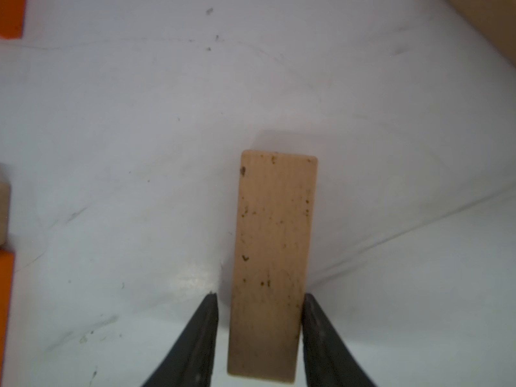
1. What two moves in the plane normal to the approach direction would put the TCP in line with the orange block @ x=5, y=18? [centimetres]
left 10.0 and up 10.5
2. gripper pushed 2.5 cm where it points... still short of the orange block @ x=5, y=18? True or false?
true
3. Fingertips to the plain wooden block @ x=254, y=325: how far? [centimetres] Number only.
1.5
